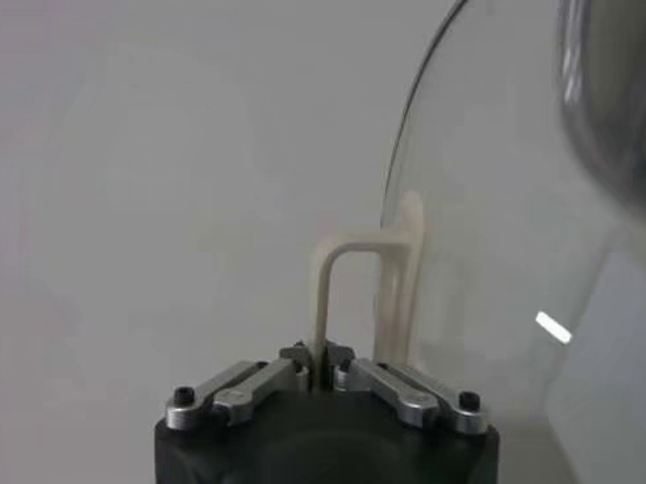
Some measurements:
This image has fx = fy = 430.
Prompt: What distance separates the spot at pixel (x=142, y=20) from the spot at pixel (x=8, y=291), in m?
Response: around 0.414 m

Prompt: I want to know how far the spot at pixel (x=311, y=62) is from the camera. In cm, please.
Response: around 45.9 cm

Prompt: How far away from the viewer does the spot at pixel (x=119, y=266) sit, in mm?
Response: around 564 mm

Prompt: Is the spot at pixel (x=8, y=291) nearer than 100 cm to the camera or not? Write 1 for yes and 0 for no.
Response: 1

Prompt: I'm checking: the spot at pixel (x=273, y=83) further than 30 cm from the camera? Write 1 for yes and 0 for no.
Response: 1

